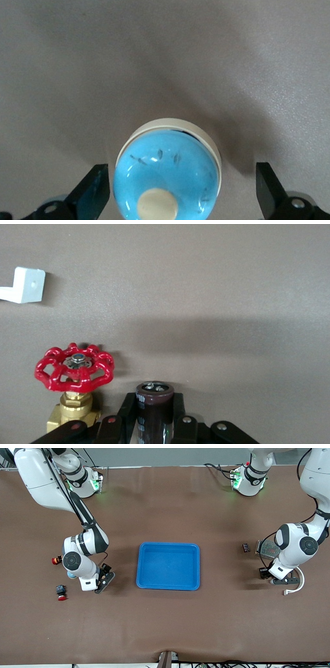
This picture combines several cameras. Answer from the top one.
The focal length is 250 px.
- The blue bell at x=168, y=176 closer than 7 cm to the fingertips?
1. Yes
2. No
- 1. Yes
